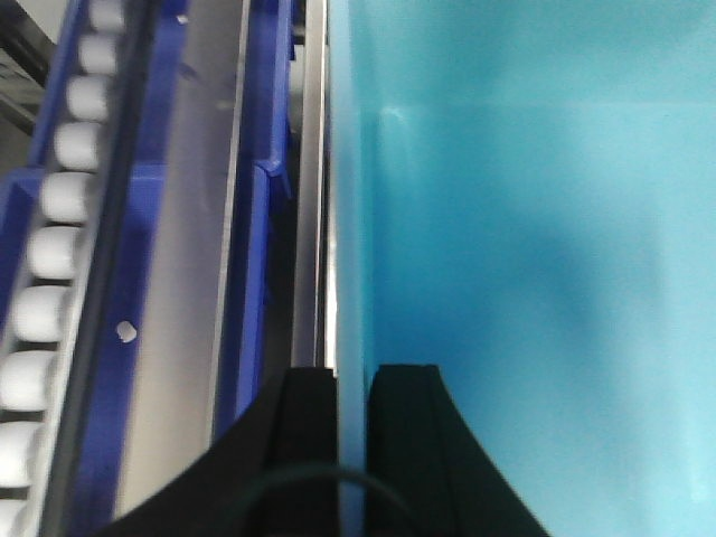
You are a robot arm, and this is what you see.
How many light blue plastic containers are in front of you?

There is one light blue container.

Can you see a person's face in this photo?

No, none visible.

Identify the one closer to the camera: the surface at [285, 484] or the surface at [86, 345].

the surface at [285, 484]

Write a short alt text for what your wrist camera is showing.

A close view over the edge of a light blue plastic container beside a metal rail with a row of white rollers.

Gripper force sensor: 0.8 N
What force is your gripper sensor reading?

0.8 N

